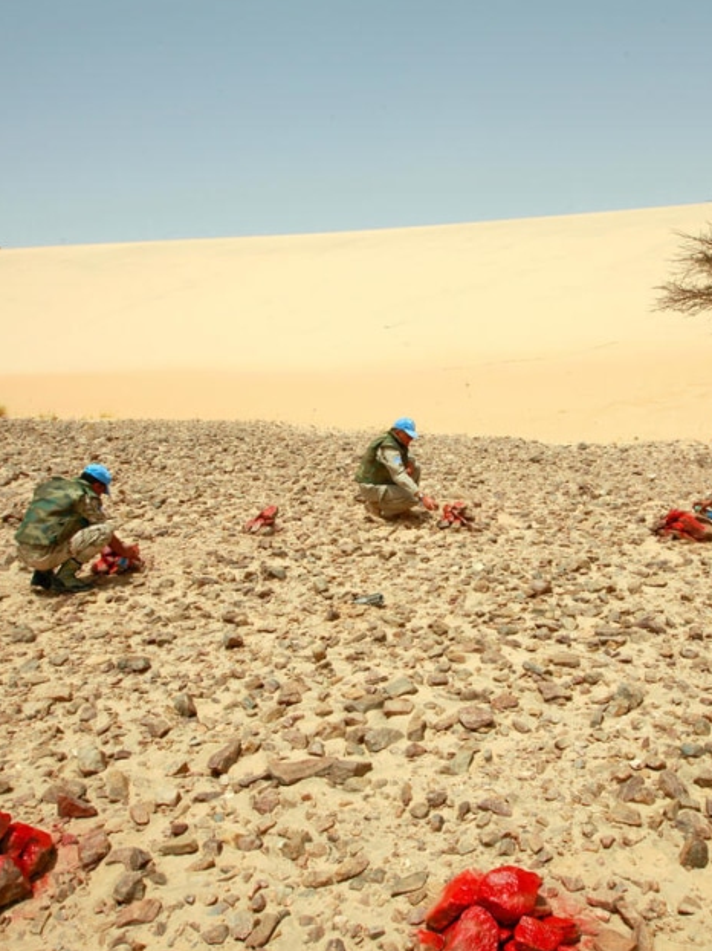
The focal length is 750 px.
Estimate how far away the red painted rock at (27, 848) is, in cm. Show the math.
Opposite edges: (10, 826), (50, 867)
Actual size ≈ 23.0 cm
Size in the image = sqrt((50 - 10)^2 + (867 - 826)^2) = 57 px
Depth = focal length * actual size / size in the image = 750 * 23.0 / 57 = 302.6 cm
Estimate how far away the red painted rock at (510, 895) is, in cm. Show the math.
Opposite edges: (478, 895), (539, 895)
Actual size ≈ 21.6 cm
Size in the image = 539 - 478 = 61 px
Depth = focal length * actual size / size in the image = 750 * 21.6 / 61 = 265.6 cm
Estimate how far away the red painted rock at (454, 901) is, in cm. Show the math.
Opposite edges: (424, 925), (483, 873)
Actual size ≈ 28.0 cm
Size in the image = sqrt((483 - 424)^2 + (925 - 873)^2) = 79 px
Depth = focal length * actual size / size in the image = 750 * 28.0 / 79 = 265.8 cm
